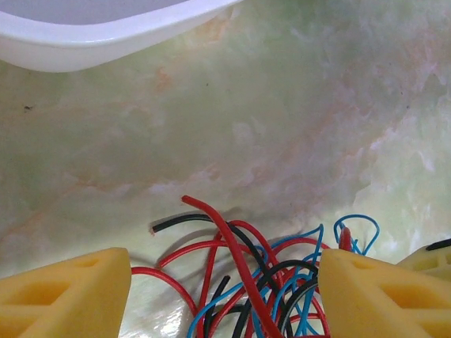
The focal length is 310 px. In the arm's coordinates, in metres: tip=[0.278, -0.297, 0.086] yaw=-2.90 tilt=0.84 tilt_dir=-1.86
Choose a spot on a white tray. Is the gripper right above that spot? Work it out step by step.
White tray: pixel (43, 13)
Where the gripper would land: (155, 228)
Error right in the picture ≈ -0.059 m
Error up in the picture ≈ 0.096 m
Picture right, in the arm's axes = (cos(yaw), sin(yaw)) = (cos(-2.90), sin(-2.90)) = (-0.971, -0.239)
Picture up, in the arm's axes = (-sin(yaw), cos(yaw)) = (0.239, -0.971)
Move = error right · picture right + error up · picture up = -0.059 · (-0.971, -0.239) + 0.096 · (0.239, -0.971) = (0.080, -0.079) m
Target = tip + move = (0.278, -0.297) + (0.080, -0.079) = (0.358, -0.376) m
Length of the move = √(0.080² + (-0.079)²) = 0.112 m
Lined up (within 0.02 m)? 0.112 ≥ 0.02, so no
